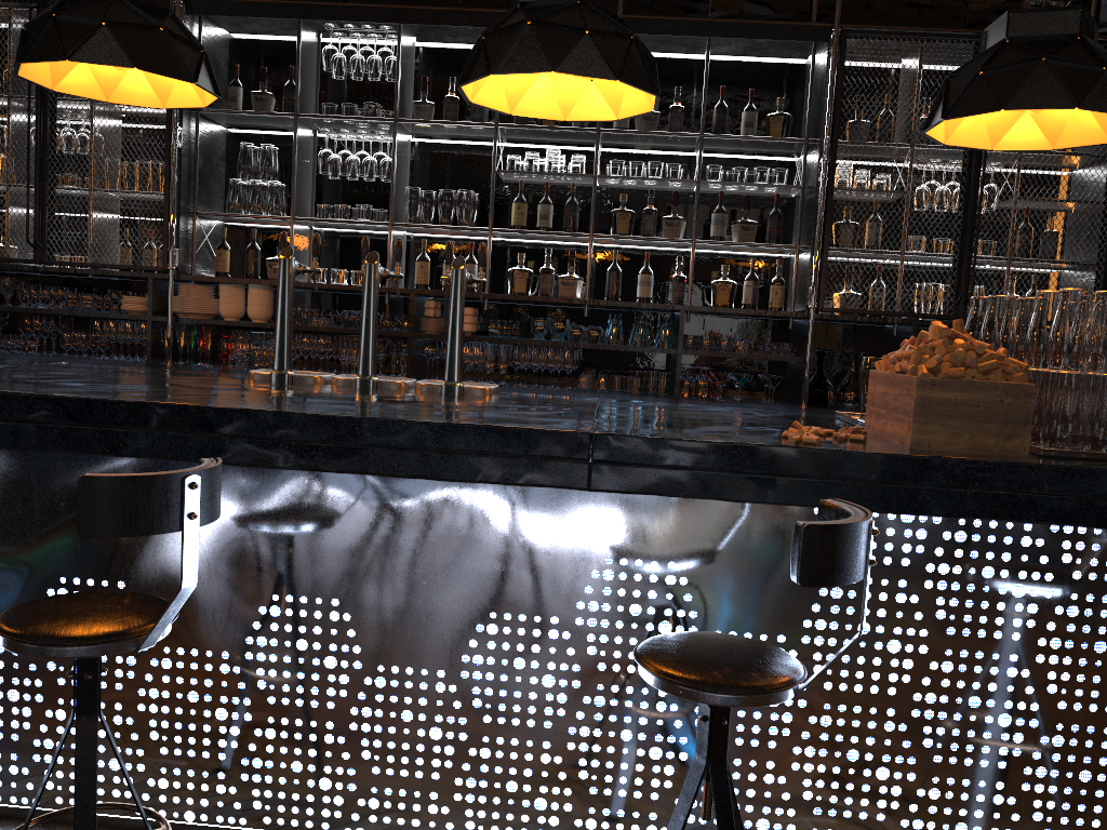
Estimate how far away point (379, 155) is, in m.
5.363
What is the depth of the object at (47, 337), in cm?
566.3
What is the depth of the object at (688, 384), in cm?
528.1
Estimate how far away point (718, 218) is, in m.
5.366
